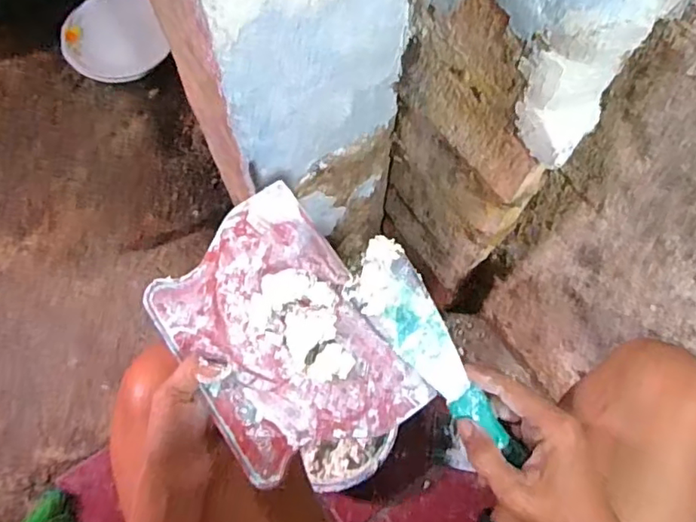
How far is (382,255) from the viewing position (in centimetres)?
37.7

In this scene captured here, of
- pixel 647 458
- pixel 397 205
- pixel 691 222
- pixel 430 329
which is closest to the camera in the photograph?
pixel 430 329

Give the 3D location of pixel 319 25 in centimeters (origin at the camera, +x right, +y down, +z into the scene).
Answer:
(-2.1, -17.9, 43.8)

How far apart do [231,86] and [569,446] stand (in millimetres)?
355

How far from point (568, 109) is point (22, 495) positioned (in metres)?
0.848

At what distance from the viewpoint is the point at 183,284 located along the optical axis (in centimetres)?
45.6

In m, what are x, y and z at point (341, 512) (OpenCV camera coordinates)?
(-0.009, 0.358, 0.822)

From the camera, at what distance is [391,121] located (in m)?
0.651

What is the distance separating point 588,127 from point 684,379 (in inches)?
8.88

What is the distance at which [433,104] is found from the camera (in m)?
0.553

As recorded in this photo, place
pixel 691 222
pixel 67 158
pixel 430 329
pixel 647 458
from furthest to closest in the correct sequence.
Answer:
1. pixel 67 158
2. pixel 647 458
3. pixel 691 222
4. pixel 430 329

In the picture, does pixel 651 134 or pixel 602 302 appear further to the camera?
pixel 602 302

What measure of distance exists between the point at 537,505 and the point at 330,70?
37.2 centimetres

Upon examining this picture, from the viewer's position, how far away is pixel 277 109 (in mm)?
509

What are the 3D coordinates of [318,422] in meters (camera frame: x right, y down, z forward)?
(-0.021, 0.117, 0.417)

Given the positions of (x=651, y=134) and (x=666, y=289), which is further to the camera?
(x=666, y=289)

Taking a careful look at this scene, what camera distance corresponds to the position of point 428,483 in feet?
2.717

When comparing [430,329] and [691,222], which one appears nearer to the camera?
[430,329]

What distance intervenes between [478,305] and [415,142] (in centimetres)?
33.4

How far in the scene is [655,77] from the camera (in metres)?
0.381

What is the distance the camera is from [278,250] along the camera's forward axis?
45.9cm

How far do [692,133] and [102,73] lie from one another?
41.67 inches

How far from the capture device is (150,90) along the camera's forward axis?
45.05 inches
